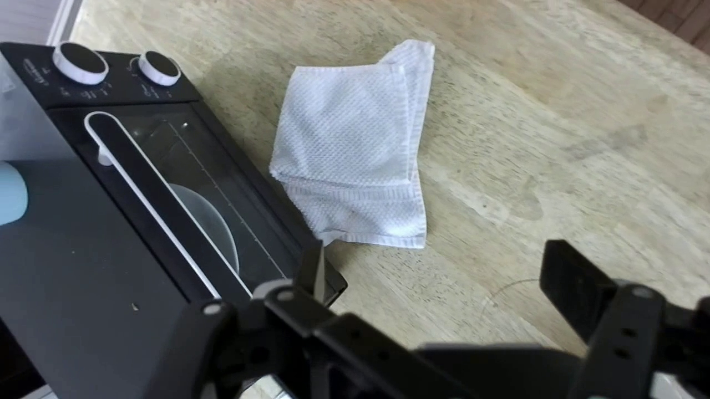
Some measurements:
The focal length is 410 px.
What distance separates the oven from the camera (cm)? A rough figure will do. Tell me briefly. The oven sits 34 centimetres from the camera.
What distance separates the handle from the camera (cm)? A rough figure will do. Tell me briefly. The handle sits 31 centimetres from the camera.
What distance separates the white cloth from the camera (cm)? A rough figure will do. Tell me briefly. The white cloth sits 45 centimetres from the camera.
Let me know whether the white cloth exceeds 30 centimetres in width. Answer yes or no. no
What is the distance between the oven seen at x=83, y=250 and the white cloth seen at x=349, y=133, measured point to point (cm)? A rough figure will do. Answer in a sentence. The segment joining the oven and the white cloth has a length of 27 centimetres.
